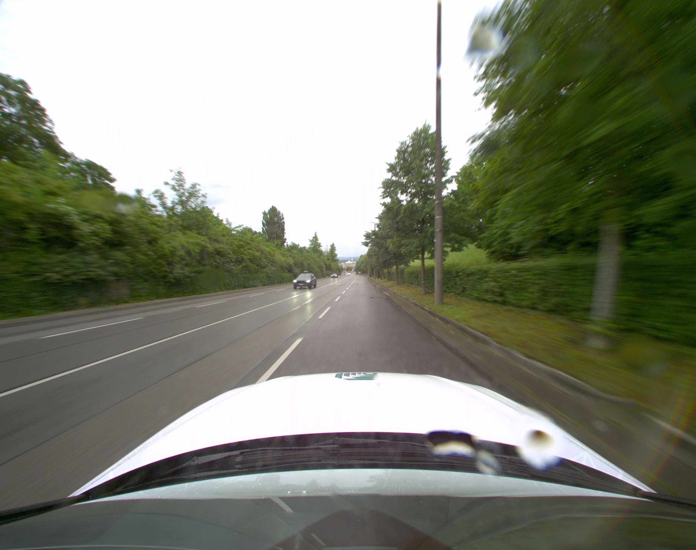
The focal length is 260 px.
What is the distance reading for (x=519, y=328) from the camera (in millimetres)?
5081

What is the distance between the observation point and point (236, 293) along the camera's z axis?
21.7m

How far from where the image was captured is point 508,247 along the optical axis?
10983 mm

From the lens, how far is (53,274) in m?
10.0

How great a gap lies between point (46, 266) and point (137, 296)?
3.92 metres

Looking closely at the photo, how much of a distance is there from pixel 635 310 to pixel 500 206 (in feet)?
7.69

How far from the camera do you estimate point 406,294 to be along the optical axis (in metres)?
14.4

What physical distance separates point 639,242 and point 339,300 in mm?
12258

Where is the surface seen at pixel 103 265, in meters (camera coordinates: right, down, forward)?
(-11.28, -0.35, 11.78)

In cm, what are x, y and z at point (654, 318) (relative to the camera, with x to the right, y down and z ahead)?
(396, 58, 342)

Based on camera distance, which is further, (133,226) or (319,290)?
(319,290)

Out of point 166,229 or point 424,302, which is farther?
point 166,229

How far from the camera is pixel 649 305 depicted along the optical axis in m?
3.56

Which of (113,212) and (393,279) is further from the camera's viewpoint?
(393,279)

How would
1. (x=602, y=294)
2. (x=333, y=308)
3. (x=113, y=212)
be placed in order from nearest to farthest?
1. (x=602, y=294)
2. (x=333, y=308)
3. (x=113, y=212)

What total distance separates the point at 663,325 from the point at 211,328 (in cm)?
931

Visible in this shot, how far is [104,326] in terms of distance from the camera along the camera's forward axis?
812 cm

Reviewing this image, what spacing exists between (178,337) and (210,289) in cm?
1524

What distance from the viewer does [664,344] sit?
3.35m

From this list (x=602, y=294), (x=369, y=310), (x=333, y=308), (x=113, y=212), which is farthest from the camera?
(x=113, y=212)

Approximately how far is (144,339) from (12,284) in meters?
7.02

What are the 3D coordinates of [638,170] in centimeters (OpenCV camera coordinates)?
(300, -106, 274)

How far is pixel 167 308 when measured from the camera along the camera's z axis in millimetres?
12381
